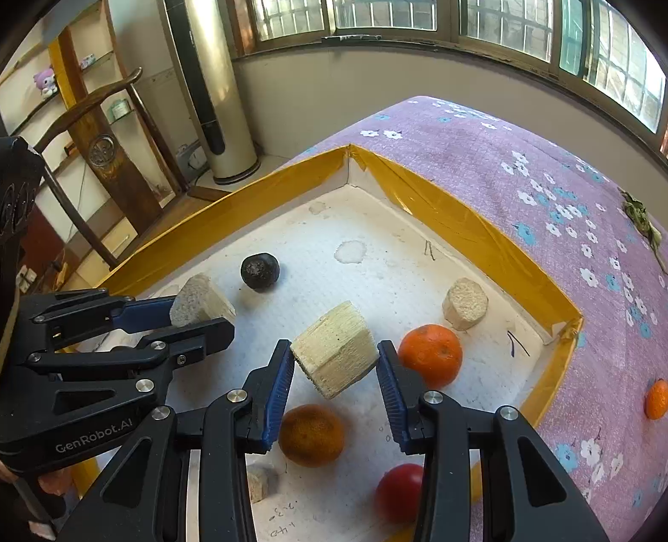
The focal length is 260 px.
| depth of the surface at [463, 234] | 16.7 centimeters |
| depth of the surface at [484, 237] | 15.3 centimeters |
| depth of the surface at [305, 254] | 19.2 centimeters |
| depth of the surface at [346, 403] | 12.9 centimeters |
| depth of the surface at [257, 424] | 6.6 centimeters |
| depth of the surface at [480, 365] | 13.3 centimeters |
